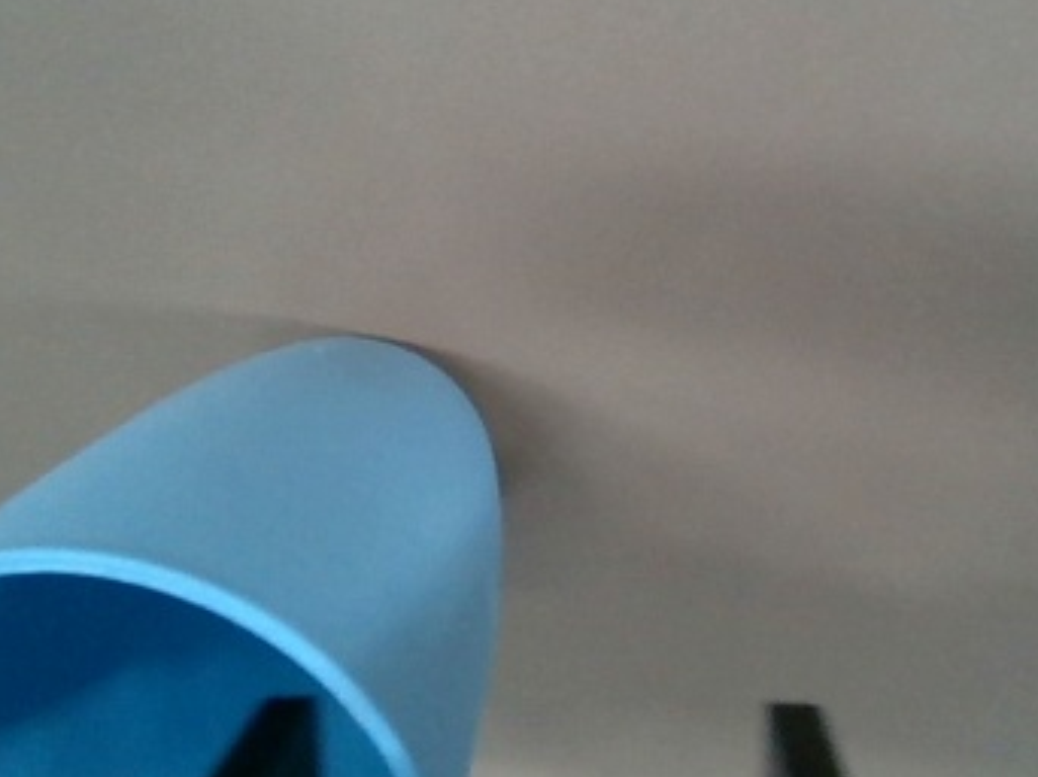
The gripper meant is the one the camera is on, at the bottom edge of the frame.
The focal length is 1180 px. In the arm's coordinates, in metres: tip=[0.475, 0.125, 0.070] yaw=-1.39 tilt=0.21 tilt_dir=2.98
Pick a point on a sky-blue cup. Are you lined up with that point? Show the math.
Sky-blue cup: pixel (180, 678)
Where the gripper would land: (594, 522)
Gap right in the picture ≈ -0.065 m
Gap up in the picture ≈ -0.006 m
Picture right, in the arm's axes = (cos(yaw), sin(yaw)) = (cos(-1.39), sin(-1.39)) = (0.180, -0.984)
Picture up, in the arm's axes = (-sin(yaw), cos(yaw)) = (0.984, 0.180)
Move = gap right × picture right + gap up × picture up = -0.065 × (0.180, -0.984) + (-0.006) × (0.984, 0.180) = (-0.018, 0.063) m
Goal = tip + move = (0.475, 0.125) + (-0.018, 0.063) = (0.457, 0.188) m
Length of the move = √((-0.018)² + 0.063²) = 0.066 m
Lined up (within 0.02 m)? 0.066 ≥ 0.02, so no
